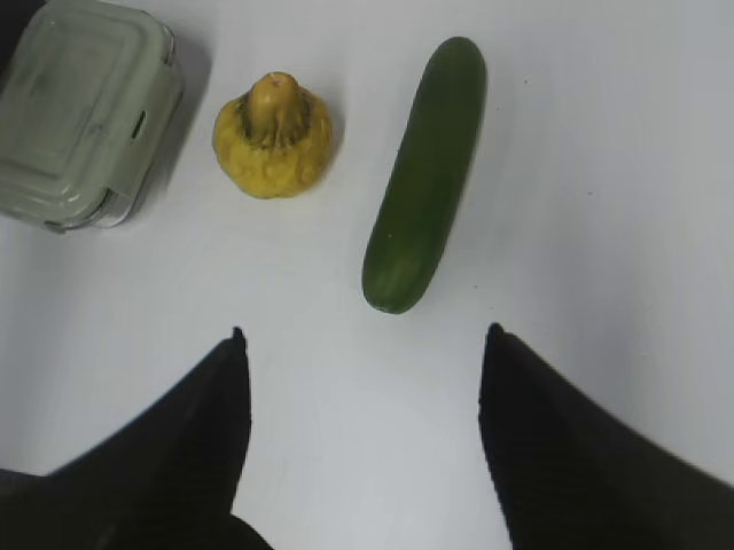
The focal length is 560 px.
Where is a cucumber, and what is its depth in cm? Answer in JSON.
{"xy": [416, 214], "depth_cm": 31.9}
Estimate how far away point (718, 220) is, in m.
0.33
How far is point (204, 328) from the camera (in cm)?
35.9
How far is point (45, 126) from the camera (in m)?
0.34
